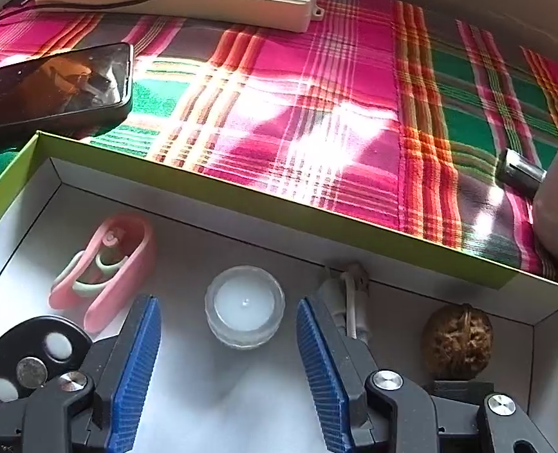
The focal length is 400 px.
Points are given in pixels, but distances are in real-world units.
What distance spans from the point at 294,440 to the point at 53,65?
25.1cm

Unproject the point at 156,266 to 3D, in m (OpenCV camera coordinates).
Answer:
(-0.049, 0.016, 0.154)

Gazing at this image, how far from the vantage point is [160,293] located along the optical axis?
5.83 inches

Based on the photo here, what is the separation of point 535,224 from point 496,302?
0.06m

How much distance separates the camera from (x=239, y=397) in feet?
0.43

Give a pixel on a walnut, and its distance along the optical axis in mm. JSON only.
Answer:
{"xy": [458, 341], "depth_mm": 126}

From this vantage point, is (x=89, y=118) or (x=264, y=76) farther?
(x=264, y=76)

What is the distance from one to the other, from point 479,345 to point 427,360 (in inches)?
0.79

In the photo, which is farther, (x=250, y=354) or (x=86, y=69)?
(x=86, y=69)

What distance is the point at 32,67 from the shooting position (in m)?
0.21

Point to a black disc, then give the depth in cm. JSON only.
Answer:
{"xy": [35, 357], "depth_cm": 10.7}

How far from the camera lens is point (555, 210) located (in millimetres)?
158

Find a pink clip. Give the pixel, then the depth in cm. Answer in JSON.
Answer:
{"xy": [106, 270], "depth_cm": 13.6}

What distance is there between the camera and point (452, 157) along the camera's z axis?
212 mm

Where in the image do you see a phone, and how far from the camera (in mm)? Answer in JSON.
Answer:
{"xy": [29, 100], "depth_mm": 192}

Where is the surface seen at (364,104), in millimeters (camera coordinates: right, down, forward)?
(53, -73, 229)

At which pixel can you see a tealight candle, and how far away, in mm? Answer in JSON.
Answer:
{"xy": [244, 305], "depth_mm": 131}

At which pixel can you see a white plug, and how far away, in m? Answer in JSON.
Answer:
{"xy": [347, 296], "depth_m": 0.141}

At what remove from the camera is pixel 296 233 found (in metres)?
0.15

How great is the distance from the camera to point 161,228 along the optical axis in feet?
0.54

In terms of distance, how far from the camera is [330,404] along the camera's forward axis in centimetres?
8.2

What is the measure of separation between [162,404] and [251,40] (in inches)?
9.13

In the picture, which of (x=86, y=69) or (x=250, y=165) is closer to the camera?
(x=250, y=165)
